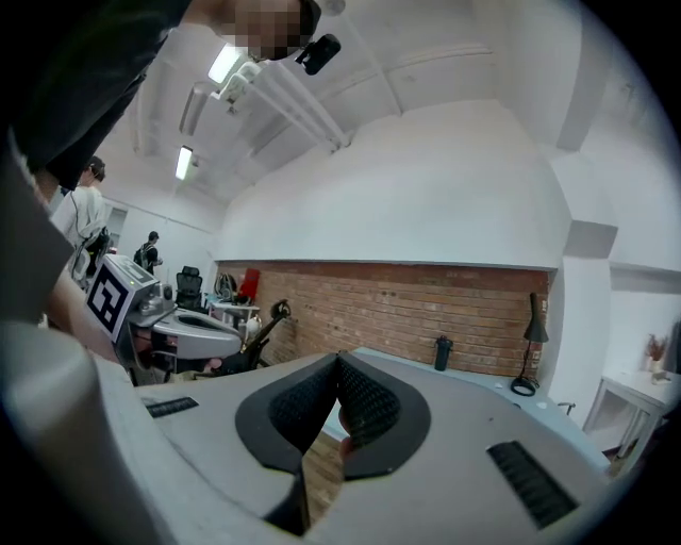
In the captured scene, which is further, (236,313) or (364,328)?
(236,313)

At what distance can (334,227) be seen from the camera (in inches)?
53.32

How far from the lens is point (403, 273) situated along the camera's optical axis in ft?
3.63

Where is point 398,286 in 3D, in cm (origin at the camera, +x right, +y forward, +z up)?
(41.0, 111.2, -8.6)

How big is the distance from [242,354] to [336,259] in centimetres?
111.0

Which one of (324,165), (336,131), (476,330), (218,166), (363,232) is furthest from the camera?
(218,166)

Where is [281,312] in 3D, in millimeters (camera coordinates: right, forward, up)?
(-504, 1307, -320)

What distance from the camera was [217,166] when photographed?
217.2 cm

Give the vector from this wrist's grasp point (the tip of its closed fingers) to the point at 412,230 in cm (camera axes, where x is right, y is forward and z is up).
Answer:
(47.6, 88.3, 34.4)

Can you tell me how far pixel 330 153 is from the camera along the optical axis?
161.8 cm

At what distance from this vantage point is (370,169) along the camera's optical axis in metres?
1.26

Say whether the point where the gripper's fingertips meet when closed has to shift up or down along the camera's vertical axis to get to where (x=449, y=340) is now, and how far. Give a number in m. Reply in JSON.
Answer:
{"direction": "down", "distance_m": 0.335}

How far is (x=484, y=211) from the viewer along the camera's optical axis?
748 mm

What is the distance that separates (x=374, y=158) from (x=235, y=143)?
2102 millimetres

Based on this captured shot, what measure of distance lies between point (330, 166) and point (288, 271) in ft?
4.13

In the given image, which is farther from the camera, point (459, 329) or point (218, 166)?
point (218, 166)

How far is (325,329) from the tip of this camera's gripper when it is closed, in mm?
1351

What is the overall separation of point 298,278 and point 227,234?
97.98 inches

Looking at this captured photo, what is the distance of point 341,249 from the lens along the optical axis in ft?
4.18

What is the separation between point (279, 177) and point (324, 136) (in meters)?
1.06

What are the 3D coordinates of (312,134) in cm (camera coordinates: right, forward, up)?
(-30.6, 140.1, 150.5)

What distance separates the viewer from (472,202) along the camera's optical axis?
79.2 cm

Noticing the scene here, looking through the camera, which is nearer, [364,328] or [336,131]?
[364,328]

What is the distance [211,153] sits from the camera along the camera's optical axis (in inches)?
72.79

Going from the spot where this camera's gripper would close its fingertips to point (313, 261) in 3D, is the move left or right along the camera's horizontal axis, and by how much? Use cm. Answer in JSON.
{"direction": "left", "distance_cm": 26.4}

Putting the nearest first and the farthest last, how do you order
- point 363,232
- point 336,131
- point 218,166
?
point 363,232
point 336,131
point 218,166

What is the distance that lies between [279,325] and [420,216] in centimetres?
172.9
